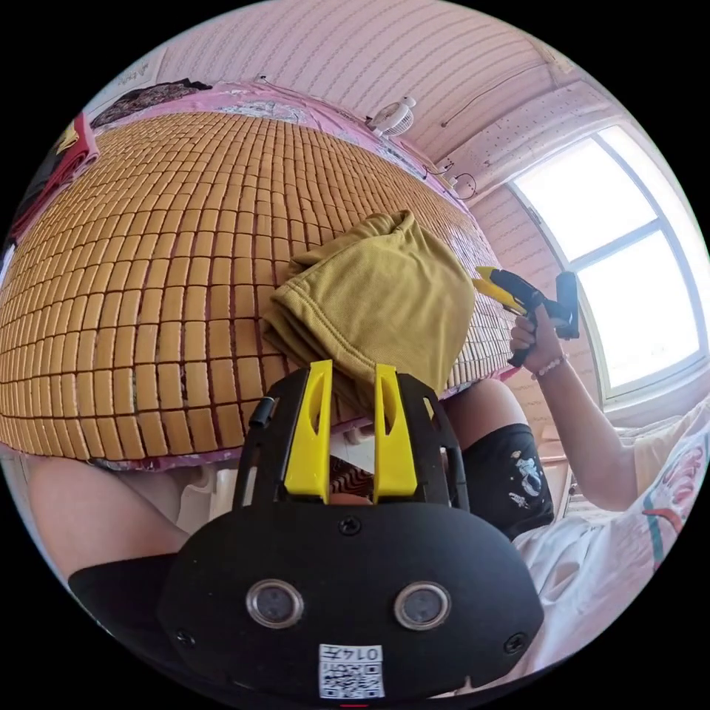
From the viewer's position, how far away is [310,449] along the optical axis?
72mm

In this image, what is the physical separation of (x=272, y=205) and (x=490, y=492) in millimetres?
630

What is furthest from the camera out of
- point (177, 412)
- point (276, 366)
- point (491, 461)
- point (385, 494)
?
point (491, 461)

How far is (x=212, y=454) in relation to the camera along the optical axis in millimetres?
178

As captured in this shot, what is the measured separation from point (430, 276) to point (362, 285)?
0.471ft

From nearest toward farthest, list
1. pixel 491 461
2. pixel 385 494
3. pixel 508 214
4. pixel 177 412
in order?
pixel 385 494 < pixel 177 412 < pixel 491 461 < pixel 508 214

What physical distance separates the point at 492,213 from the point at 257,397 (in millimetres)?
2243

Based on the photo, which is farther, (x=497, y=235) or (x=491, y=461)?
(x=497, y=235)

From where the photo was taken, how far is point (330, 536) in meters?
0.043

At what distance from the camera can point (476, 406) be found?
44.3cm

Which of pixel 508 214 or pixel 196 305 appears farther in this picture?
pixel 508 214

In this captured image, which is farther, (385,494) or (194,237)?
(194,237)

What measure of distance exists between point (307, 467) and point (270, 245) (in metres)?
0.306

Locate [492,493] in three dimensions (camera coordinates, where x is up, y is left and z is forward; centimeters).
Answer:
(-23.1, -23.8, 28.2)

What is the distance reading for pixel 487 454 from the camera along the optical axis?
0.345m

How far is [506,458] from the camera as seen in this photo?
0.321 m

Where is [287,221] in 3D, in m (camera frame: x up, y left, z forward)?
(0.234, 0.118, 0.286)

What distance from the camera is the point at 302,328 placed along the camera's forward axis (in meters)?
0.222

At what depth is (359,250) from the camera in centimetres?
24.4

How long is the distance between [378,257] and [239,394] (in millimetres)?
241

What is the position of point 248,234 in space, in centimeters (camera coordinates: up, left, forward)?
(18.8, 16.1, 24.6)

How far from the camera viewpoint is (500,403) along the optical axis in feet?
1.384

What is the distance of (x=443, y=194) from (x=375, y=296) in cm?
119.4
